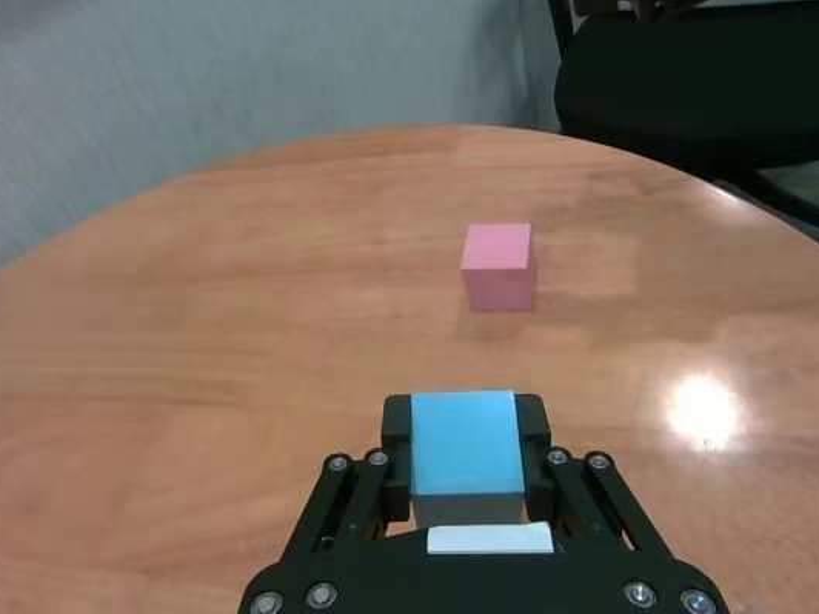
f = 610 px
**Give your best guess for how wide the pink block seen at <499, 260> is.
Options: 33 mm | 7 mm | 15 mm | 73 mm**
33 mm

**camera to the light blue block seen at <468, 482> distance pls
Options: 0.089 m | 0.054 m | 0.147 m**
0.147 m

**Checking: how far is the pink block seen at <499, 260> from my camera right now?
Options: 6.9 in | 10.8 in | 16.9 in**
10.8 in

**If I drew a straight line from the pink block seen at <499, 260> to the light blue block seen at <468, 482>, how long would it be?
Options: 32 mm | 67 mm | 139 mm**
139 mm

